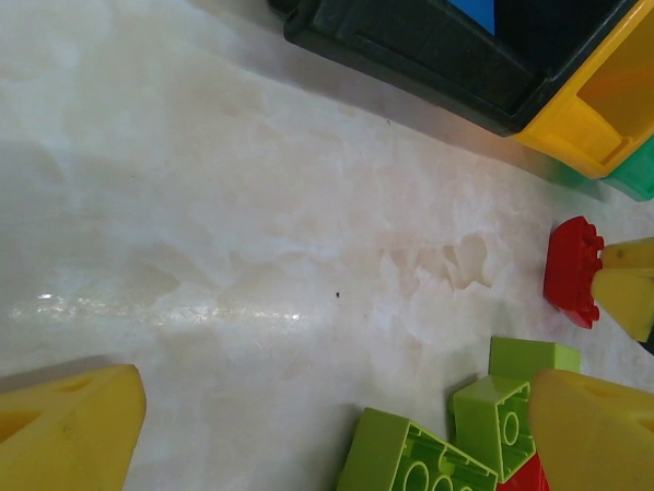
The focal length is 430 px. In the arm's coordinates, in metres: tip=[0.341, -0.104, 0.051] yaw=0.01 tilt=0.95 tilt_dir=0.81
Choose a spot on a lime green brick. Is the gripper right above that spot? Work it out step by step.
Lime green brick: pixel (396, 455)
Where the gripper would land: (241, 370)
Offset right in the image ≈ 0.040 m
Offset up in the image ≈ -0.026 m
Image right, in the arm's axes = (cos(yaw), sin(yaw)) = (cos(0.01), sin(0.01)) = (1.000, 0.010)
Image up, in the arm's axes = (-sin(yaw), cos(yaw)) = (-0.010, 1.000)
Move = offset right · image right + offset up · image up = 0.040 · (1.000, 0.010) + (-0.026) · (-0.010, 1.000) = (0.040, -0.026) m
Goal = tip + move = (0.341, -0.104) + (0.040, -0.026) = (0.381, -0.130) m
Distance to move = √(0.040² + (-0.026)²) = 0.048 m
Lined up (within 0.02 m)? 0.048 ≥ 0.02, so no
